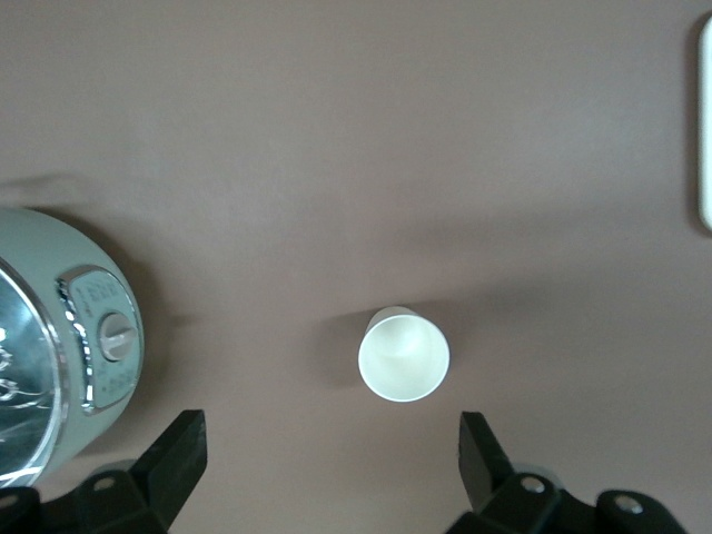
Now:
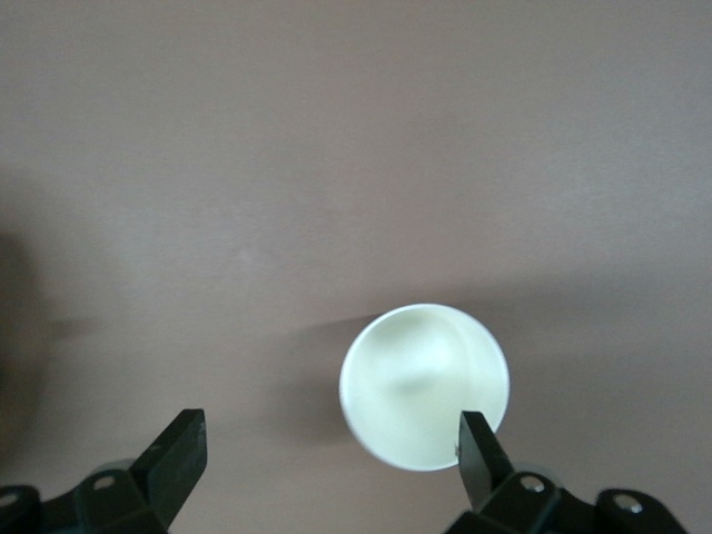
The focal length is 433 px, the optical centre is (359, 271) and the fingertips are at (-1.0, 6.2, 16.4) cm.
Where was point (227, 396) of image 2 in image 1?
[284, 361]
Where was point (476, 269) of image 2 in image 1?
[444, 280]
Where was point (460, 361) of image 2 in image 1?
[427, 348]
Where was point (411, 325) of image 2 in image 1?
[399, 324]
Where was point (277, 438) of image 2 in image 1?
[316, 385]
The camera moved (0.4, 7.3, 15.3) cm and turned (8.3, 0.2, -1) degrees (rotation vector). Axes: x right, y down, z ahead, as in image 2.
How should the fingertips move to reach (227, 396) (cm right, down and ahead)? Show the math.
Same point in image 1: (284, 361)
Lens distortion: small
Without the rotation = (284, 361) rotated by (-8.3, -0.2, 1) degrees = (277, 428)
Shift in x = 277 - 227 = 50 px
Pixels from centre = 277 - 359 = -82 px
Depth = (focal length * move right - pixels from centre * move ahead) / shift = (433 * 0.4 - (-82) * 15.3) / 50 = (173.2 - (-1254.6)) / 50 = 1427.8 / 50 = 28.6 cm
Right of the camera = (x - centre x) * depth / focal length = (227 - 359) * 28.6 / 433 = -8.7 cm
Down from the camera = (y - centre y) * depth / focal length = (396 - 271) * 28.6 / 433 = 8.3 cm
From the fingertips = (right, down, depth) - fingertips = (-8.7, 8.3, 28.6) - (-1.0, 6.2, 16.4) = (-7.7, 2.1, 12.2) cm
If I closed now, would that point be between the fingertips? no
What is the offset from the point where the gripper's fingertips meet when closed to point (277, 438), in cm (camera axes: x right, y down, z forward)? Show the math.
Same point in image 1: (316, 385)
Lens distortion: small
Without the rotation = (316, 385) rotated by (-8.3, -0.2, 1) degrees = (310, 454)
Shift in x = 310 - 277 = 33 px
Pixels from centre = 310 - 359 = -49 px
Depth = (focal length * move right - pixels from centre * move ahead) / shift = (433 * 0.4 - (-49) * 15.3) / 33 = (173.2 - (-749.7)) / 33 = 922.9 / 33 = 28.0 cm
Right of the camera = (x - centre x) * depth / focal length = (277 - 359) * 28.0 / 433 = -5.3 cm
Down from the camera = (y - centre y) * depth / focal length = (438 - 271) * 28.0 / 433 = 10.8 cm
From the fingertips = (right, down, depth) - fingertips = (-5.3, 10.8, 28.0) - (-1.0, 6.2, 16.4) = (-4.3, 4.6, 11.6) cm
If I closed now, would that point be between the fingertips? no
